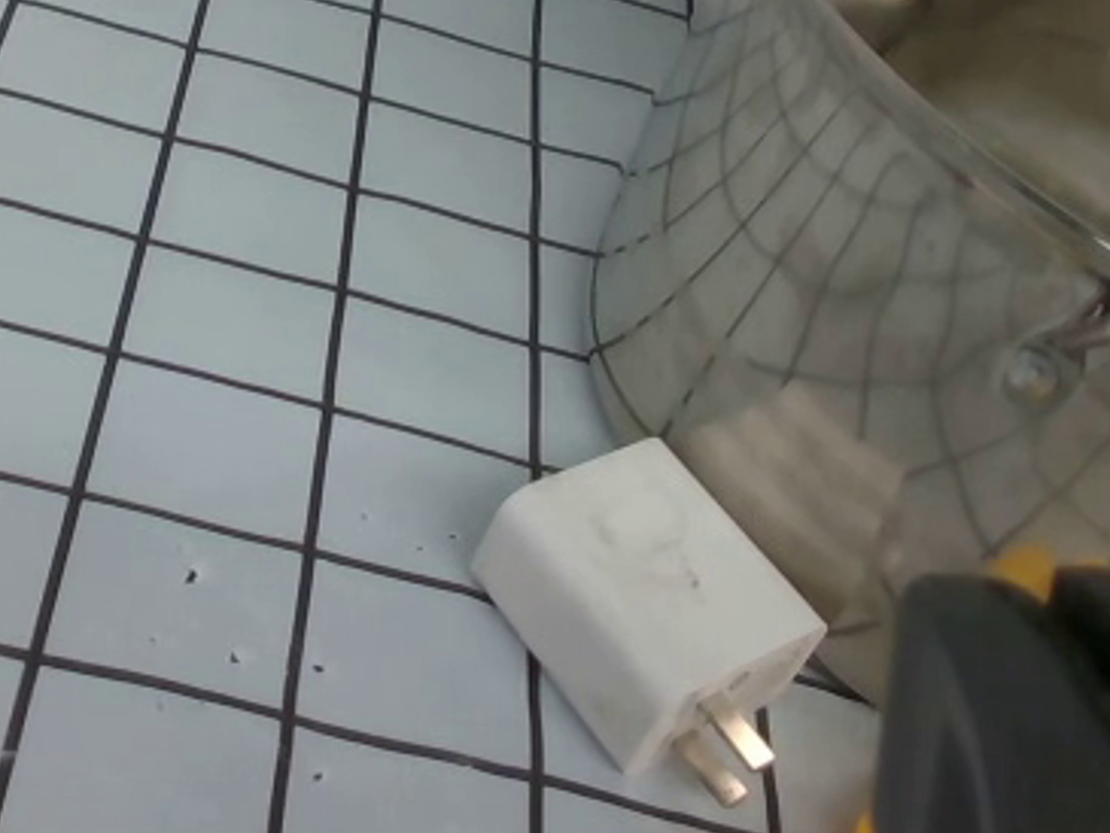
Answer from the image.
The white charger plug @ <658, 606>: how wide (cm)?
about 5 centimeters
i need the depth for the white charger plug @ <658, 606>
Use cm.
about 35 centimeters
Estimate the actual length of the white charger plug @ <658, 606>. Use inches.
about 3 inches
